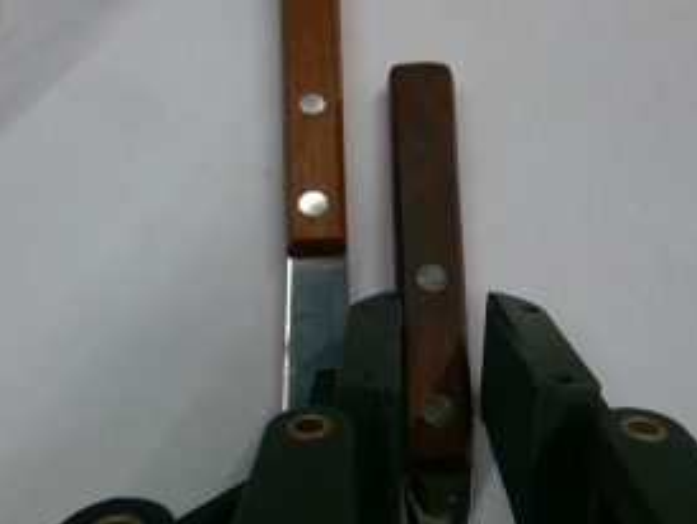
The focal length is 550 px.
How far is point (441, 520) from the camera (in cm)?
8.4
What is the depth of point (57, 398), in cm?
10.8
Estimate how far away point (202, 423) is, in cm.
10.7
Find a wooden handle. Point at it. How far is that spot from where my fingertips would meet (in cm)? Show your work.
Where the fingertips would meet: at (441, 341), depth ≈ 11.4 cm
Wooden handle: at (309, 41), depth ≈ 13.6 cm
Ahead = object depth - fingertip depth = 13.6 - 11.4 = 2.2 cm
Right of the fingertips ≈ -3.1 cm
Down from the fingertips ≈ -7.3 cm
Distance = √(ahead² + right² + down²) = √(2.2² + (-3.1)² + (-7.3)²) = 8.2 cm
